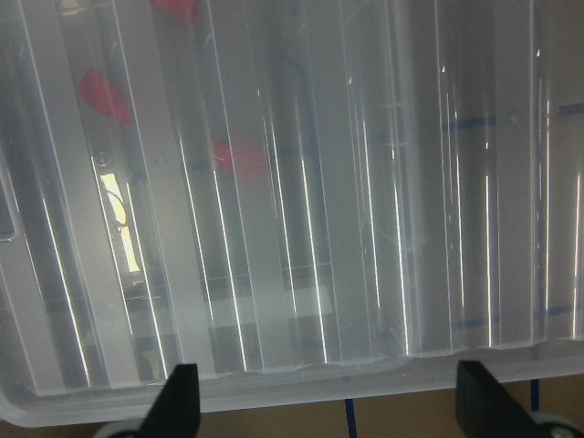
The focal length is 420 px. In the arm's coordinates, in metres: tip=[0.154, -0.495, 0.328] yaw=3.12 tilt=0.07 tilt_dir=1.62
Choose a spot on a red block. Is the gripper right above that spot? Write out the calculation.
Red block: pixel (96, 91)
Going straight down, the gripper lands at: (309, 262)
Gap right in the picture ≈ -0.147 m
Gap up in the picture ≈ 0.126 m
Picture right, in the arm's axes = (cos(yaw), sin(yaw)) = (cos(3.12), sin(3.12)) = (-1.000, 0.022)
Picture up, in the arm's axes = (-sin(yaw), cos(yaw)) = (-0.022, -1.000)
Move = gap right * picture right + gap up * picture up = -0.147 * (-1.000, 0.022) + 0.126 * (-0.022, -1.000) = (0.144, -0.129) m
New position = tip + move = (0.154, -0.495) + (0.144, -0.129) = (0.298, -0.624) m
Length of the move = sqrt(0.144^2 + (-0.129)^2) = 0.193 m
Lined up (within 0.02 m)? 0.193 >= 0.02, so no
